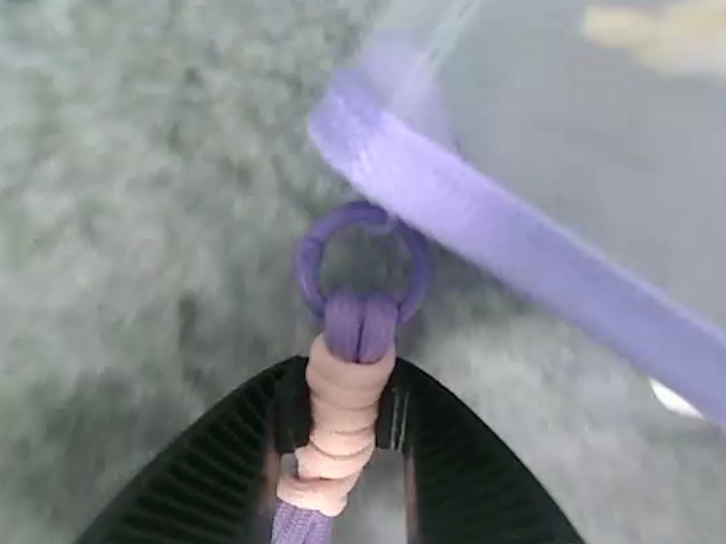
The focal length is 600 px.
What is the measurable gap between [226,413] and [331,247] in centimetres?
4.1

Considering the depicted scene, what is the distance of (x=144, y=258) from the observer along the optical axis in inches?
5.03

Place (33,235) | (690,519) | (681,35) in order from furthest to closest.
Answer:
1. (690,519)
2. (33,235)
3. (681,35)

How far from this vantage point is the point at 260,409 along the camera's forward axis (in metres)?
0.107

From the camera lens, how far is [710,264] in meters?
0.123

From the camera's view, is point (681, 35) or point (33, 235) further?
point (33, 235)

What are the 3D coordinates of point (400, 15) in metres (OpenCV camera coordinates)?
(0.007, -0.045, 0.106)

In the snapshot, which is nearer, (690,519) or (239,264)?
(239,264)

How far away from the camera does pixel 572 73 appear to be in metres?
0.109

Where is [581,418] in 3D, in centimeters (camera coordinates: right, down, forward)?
(5.2, 3.5, 14.1)

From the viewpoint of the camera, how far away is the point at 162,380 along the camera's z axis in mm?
140

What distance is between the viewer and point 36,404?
14.4 cm

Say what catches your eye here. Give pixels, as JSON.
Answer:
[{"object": "ring", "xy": [363, 262]}, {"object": "pink cord wrap", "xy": [348, 402]}]

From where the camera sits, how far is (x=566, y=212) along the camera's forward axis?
0.393 ft

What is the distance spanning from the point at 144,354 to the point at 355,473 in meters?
0.055

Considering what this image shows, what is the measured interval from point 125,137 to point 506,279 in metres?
0.080

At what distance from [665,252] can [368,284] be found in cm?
6.2

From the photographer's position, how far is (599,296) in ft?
0.410
